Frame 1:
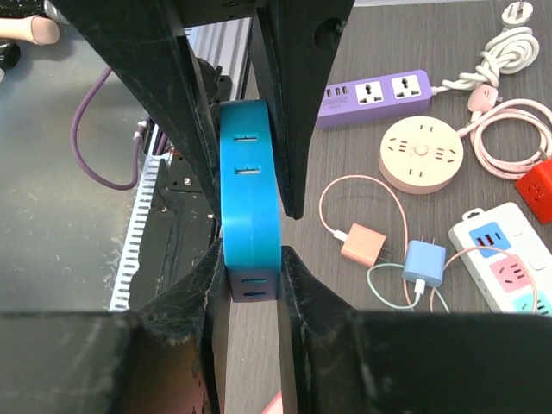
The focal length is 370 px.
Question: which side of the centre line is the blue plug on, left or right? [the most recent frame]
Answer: Right.

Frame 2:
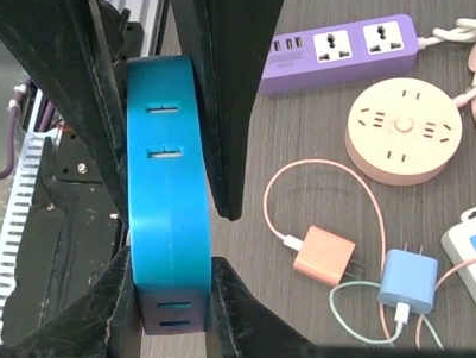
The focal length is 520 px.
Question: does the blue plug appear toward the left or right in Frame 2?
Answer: Right.

